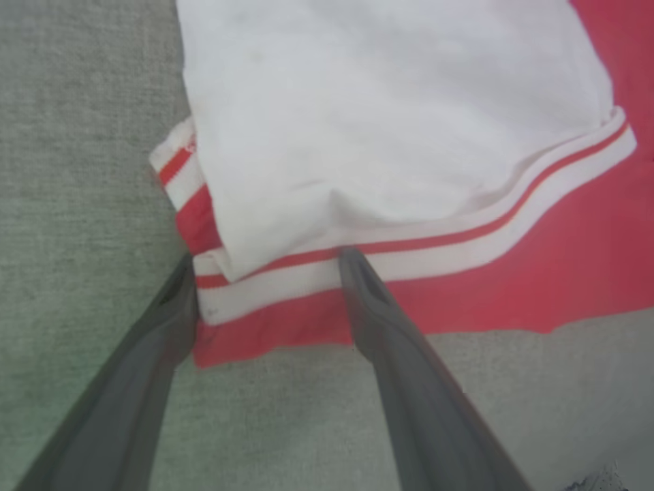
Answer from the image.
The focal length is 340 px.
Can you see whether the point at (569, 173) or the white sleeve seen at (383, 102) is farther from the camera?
Looks like the point at (569, 173).

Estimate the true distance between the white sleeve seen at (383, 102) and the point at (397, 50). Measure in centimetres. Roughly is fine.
Looks like 2 centimetres.

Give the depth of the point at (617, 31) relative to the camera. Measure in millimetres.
It's 156 millimetres away.

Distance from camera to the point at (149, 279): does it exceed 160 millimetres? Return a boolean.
False

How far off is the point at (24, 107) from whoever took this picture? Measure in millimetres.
I'd estimate 73 millimetres.

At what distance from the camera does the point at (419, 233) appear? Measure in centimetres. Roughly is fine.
12 centimetres, roughly.

